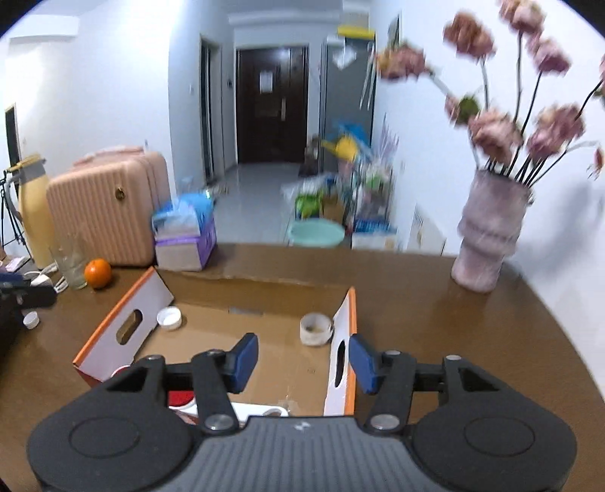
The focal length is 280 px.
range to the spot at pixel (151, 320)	40.2 centimetres
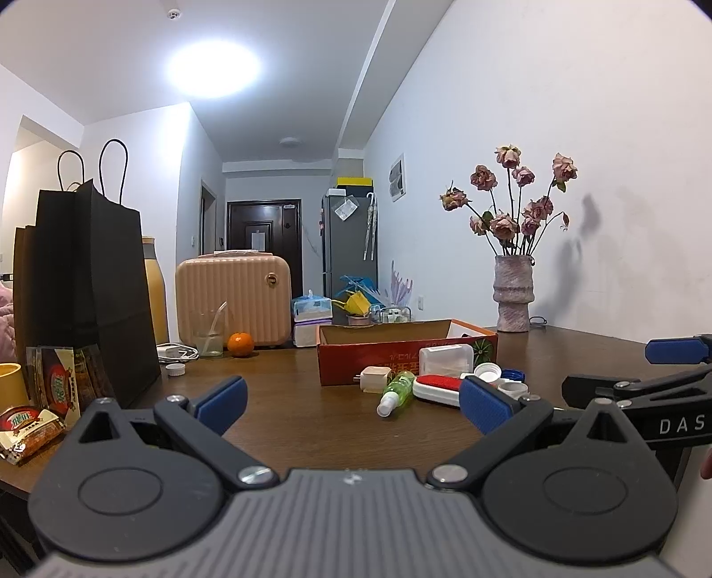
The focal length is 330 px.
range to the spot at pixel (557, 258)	101.4 centimetres
